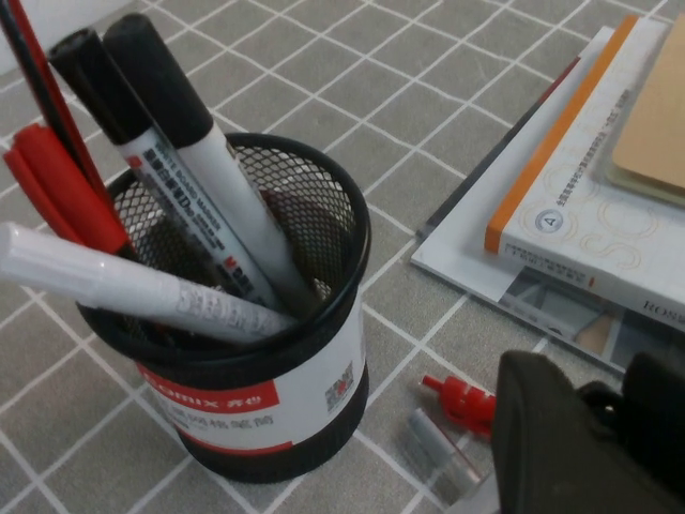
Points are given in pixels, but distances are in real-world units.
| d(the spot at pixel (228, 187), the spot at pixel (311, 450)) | 10cm. |
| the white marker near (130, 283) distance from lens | 18cm. |
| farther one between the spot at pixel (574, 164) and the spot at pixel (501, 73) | The spot at pixel (501, 73). |
